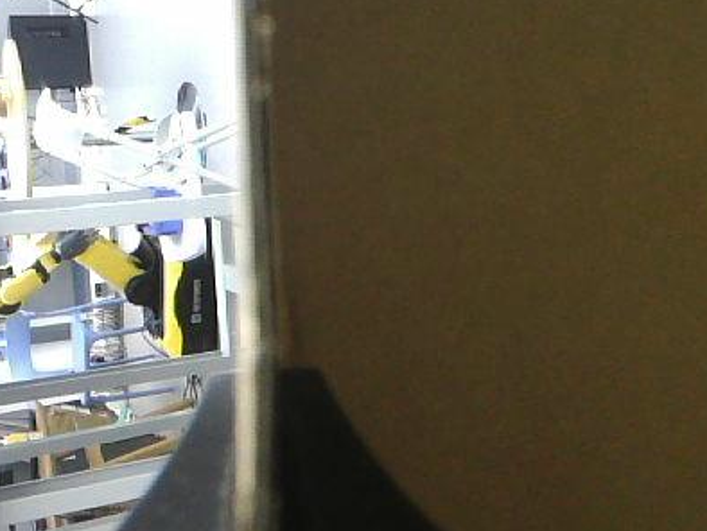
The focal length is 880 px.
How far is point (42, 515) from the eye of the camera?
1.805 m

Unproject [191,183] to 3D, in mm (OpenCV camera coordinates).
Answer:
(-434, -218, 2338)

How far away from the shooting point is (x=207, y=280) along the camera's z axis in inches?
126.01

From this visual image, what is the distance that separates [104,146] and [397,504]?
256.5cm

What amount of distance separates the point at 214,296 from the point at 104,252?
1.522ft

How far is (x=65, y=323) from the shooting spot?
4.284 meters

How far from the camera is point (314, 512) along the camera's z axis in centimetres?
8.4

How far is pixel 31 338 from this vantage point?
4.229 metres

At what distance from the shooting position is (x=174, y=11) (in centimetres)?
341.4

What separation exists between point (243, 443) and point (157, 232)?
322.1 centimetres

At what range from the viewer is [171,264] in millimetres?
3176

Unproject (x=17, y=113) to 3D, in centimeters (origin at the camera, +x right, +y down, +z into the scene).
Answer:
(-117.6, -53.0, 298.8)

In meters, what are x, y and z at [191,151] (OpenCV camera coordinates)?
(-0.435, -0.306, 2.337)

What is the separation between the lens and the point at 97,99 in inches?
182.11

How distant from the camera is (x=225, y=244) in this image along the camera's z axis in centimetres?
309.8
